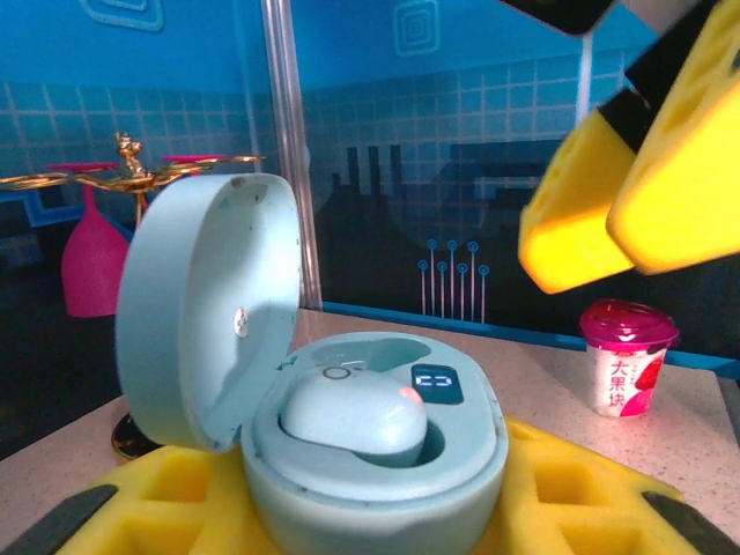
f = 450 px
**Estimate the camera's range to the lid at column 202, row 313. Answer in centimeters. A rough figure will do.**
That's 7 centimeters.

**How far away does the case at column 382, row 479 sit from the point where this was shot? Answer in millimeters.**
Roughly 52 millimeters from the viewpoint.

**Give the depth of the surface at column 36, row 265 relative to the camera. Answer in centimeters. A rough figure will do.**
Around 52 centimeters.

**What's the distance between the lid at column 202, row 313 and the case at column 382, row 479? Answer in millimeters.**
I get 38 millimeters.

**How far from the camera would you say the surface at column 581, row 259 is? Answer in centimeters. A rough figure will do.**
About 14 centimeters.

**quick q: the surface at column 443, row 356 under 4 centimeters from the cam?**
No

